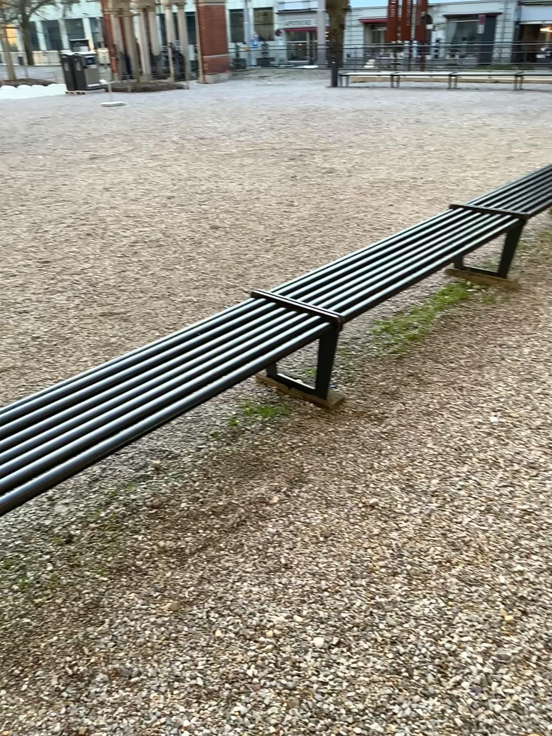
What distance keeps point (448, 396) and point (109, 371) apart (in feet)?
5.26

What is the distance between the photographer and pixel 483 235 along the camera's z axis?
4.06 meters

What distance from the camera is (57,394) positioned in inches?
85.8

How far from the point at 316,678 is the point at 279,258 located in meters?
3.51

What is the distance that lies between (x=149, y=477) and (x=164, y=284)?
7.31 feet

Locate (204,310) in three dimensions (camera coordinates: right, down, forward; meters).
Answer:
(-0.48, -0.33, 4.11)

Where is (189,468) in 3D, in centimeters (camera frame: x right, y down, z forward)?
(-35, 45, 253)

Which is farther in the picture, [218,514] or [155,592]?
[218,514]

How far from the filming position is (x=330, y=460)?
256cm

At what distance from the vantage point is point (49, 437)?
6.35ft

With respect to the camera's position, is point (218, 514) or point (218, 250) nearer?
point (218, 514)

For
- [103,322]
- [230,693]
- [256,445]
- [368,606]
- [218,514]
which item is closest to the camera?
[230,693]

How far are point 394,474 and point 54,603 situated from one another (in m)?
1.33

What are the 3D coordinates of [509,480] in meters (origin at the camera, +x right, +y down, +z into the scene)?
(0.91, 0.47, 2.37)

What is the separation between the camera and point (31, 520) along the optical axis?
90.5 inches

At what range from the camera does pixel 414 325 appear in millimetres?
3688

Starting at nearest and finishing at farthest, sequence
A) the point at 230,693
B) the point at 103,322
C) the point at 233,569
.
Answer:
1. the point at 230,693
2. the point at 233,569
3. the point at 103,322

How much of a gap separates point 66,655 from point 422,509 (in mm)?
1292

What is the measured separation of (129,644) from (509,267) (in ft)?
12.0

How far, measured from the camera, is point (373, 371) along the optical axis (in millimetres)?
3232

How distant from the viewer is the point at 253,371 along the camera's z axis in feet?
8.00

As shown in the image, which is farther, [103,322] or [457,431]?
[103,322]

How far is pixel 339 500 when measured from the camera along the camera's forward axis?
233 centimetres
